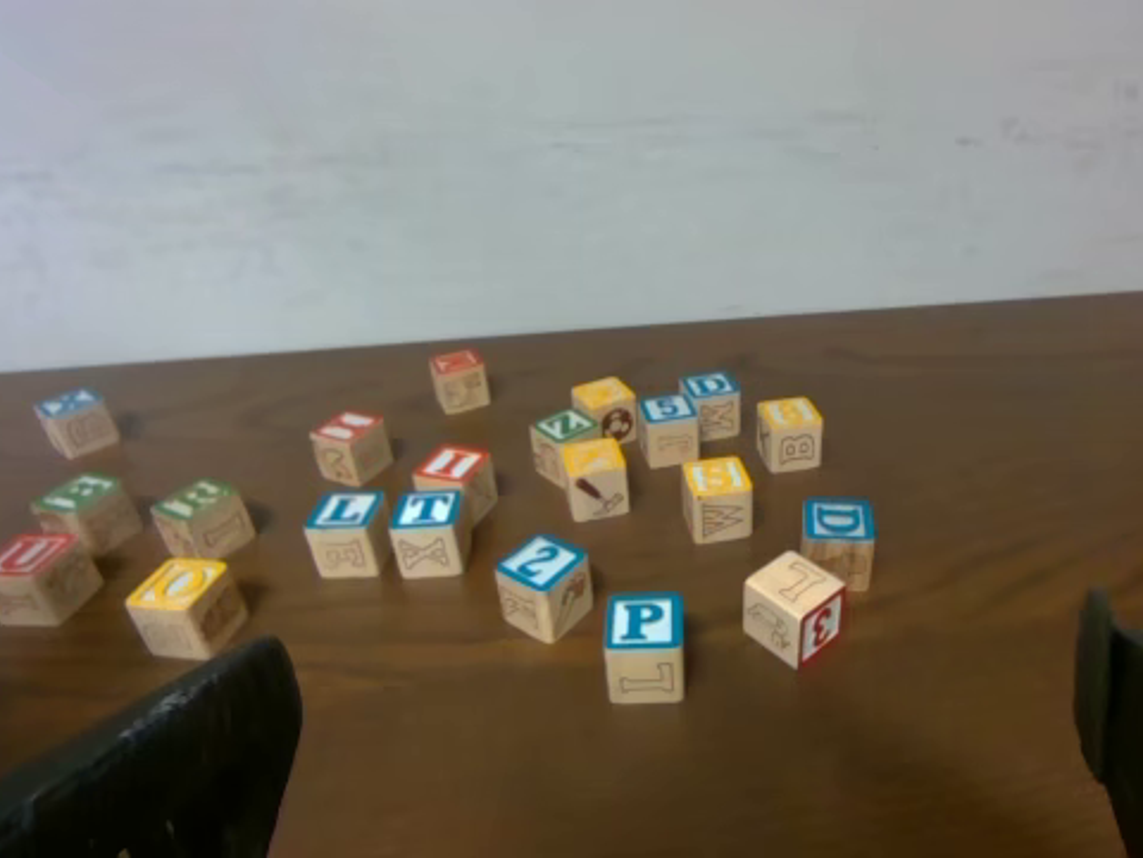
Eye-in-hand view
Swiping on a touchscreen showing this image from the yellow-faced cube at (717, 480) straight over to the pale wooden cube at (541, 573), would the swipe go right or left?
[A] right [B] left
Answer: B
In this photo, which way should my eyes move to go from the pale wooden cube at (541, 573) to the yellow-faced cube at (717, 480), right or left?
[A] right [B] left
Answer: A
